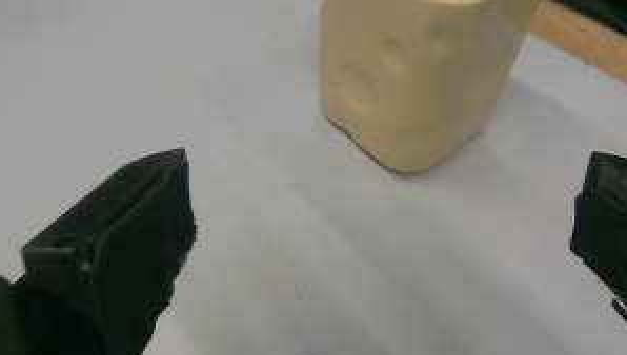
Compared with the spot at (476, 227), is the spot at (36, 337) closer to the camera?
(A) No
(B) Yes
(B)
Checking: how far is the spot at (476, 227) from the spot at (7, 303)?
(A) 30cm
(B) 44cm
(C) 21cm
(C)
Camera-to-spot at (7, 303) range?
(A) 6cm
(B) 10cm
(A)
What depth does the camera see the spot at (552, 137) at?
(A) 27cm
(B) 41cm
(A)
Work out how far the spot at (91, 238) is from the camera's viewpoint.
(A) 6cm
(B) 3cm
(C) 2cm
(A)
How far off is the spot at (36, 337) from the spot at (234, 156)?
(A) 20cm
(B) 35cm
(A)
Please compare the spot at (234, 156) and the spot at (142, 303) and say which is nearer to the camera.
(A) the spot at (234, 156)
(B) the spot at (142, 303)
(B)
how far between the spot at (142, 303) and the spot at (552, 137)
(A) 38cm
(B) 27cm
(B)
